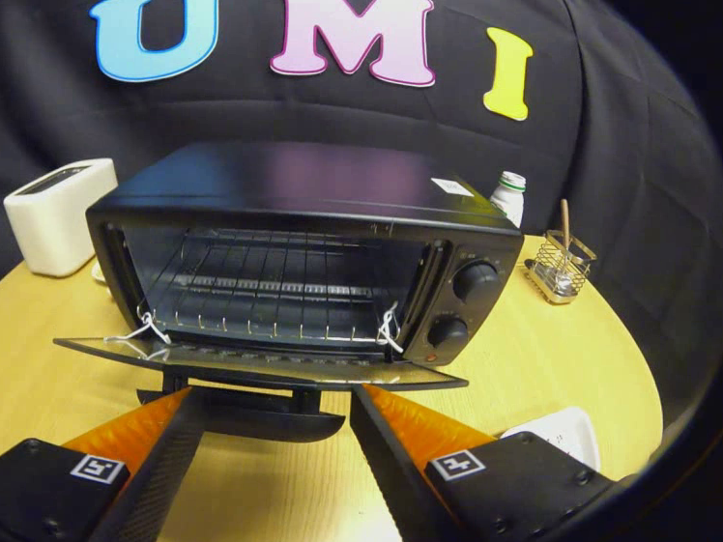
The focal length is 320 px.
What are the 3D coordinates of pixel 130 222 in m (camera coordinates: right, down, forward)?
(-0.150, -0.037, 0.167)

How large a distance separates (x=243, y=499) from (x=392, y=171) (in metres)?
0.351

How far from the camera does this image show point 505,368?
0.337m

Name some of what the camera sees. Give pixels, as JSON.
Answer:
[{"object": "black metal toaster oven", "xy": [303, 251]}, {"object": "door handle", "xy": [250, 415]}]

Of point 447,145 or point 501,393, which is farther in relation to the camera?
point 447,145

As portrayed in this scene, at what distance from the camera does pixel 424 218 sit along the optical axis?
205 mm

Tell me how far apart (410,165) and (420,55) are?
47.3 cm

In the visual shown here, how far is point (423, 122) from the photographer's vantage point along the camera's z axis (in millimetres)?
639

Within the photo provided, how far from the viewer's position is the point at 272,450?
8.46 inches

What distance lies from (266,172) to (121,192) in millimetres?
119

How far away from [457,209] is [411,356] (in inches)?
6.36

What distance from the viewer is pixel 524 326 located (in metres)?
0.411

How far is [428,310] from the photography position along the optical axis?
25.4 cm

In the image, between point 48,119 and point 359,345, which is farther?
point 48,119

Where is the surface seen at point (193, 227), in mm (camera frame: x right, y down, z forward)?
(-104, -32, 176)

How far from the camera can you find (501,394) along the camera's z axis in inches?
11.92

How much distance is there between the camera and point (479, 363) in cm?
34.1

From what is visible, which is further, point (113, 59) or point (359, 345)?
point (113, 59)
